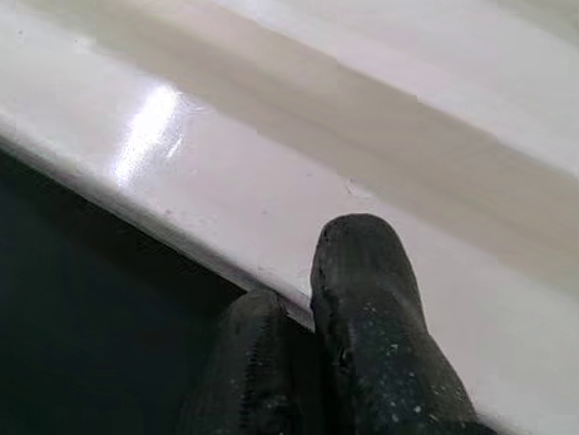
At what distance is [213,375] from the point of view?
2.65 inches

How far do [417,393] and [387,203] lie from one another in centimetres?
7.5

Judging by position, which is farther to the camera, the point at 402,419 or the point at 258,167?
the point at 258,167

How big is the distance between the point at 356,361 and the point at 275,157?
0.256ft

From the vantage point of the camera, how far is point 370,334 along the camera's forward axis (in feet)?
0.211

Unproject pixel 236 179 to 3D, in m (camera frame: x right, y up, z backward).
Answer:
(-0.013, 0.009, -0.126)

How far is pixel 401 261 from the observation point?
3.43 inches

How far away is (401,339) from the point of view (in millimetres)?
63

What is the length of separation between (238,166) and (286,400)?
75 millimetres

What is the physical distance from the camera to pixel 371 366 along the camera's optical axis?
61 millimetres

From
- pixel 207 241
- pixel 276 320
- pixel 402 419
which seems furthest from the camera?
pixel 207 241

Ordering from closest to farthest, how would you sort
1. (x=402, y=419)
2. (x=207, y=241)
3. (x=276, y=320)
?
(x=402, y=419), (x=276, y=320), (x=207, y=241)

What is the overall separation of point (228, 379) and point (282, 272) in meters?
0.048

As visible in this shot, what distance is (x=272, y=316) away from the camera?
79 millimetres

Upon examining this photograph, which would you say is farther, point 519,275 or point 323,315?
point 519,275

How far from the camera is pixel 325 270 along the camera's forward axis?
84 millimetres

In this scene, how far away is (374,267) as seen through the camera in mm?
79

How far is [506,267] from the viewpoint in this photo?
0.406ft

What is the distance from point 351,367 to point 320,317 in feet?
0.044

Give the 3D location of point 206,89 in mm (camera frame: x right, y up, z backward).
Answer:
(-23, 35, -141)

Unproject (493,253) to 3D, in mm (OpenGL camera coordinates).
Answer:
(49, -9, -125)

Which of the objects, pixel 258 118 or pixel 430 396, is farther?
pixel 258 118

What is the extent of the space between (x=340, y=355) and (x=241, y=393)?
0.044 feet
